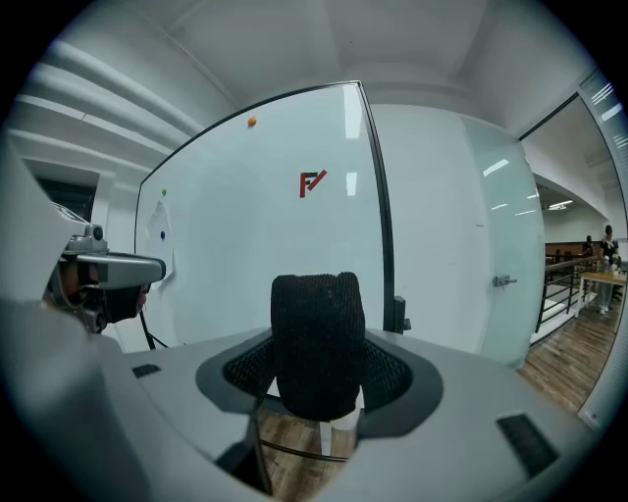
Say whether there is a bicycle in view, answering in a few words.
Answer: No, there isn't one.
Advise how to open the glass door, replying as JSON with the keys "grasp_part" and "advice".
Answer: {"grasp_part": "metal handle", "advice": "Grip the handle, work it gently, and swing the door slowly without striking the glass."}
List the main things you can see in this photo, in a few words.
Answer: Whiteboard, magnets, paper, glass door, black ribbed object, gripper, railing, table, people
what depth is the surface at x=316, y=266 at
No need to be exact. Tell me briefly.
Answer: The camera depth at the surface at x=316, y=266 is 293 mm.
